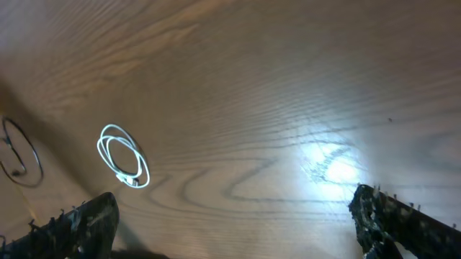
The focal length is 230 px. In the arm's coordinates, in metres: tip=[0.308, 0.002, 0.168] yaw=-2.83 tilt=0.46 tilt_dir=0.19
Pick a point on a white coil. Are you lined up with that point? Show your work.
White coil: at (127, 177)
Where the gripper would land: (306, 105)
Error right in the image ~ -0.317 m
Error up in the image ~ -0.189 m
Image right, in the arm's axes = (cos(yaw), sin(yaw)) = (cos(-2.83), sin(-2.83)) = (-0.952, -0.307)
Image up, in the arm's axes = (-sin(yaw), cos(yaw)) = (0.307, -0.952)
Move = error right * image right + error up * image up = -0.317 * (-0.952, -0.307) + (-0.189) * (0.307, -0.952) = (0.244, 0.277) m
New position = tip + move = (0.308, 0.002) + (0.244, 0.277) = (0.552, 0.279) m
Length of the move = sqrt(0.244**2 + 0.277**2) = 0.369 m
Lined up (within 0.02 m)? 0.369 >= 0.02, so no
